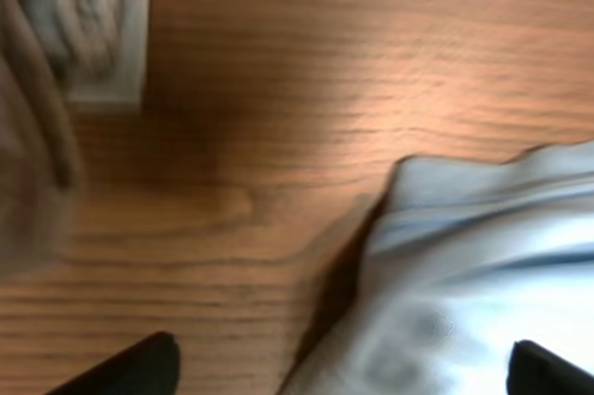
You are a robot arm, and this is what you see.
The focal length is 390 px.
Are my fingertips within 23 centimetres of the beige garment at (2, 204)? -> yes
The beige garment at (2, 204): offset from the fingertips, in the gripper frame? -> left 10.8 centimetres, up 2.2 centimetres and forward 4.0 centimetres
